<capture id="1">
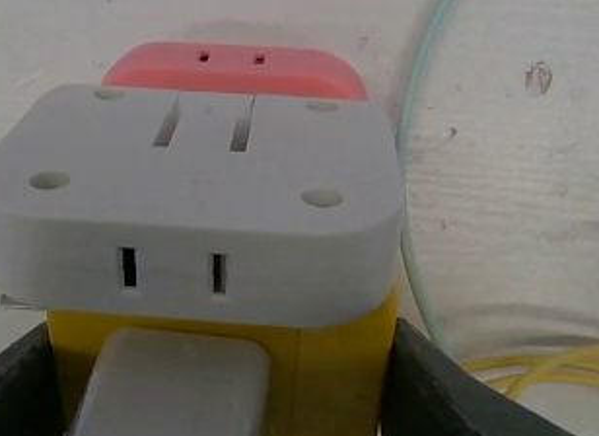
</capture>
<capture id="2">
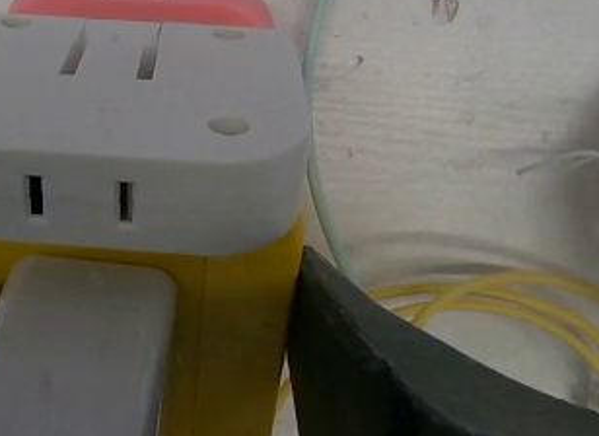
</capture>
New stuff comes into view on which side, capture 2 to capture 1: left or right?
left
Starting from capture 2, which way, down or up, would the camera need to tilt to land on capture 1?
up
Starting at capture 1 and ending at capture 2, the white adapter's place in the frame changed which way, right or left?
left
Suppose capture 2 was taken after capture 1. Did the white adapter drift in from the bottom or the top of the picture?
the bottom
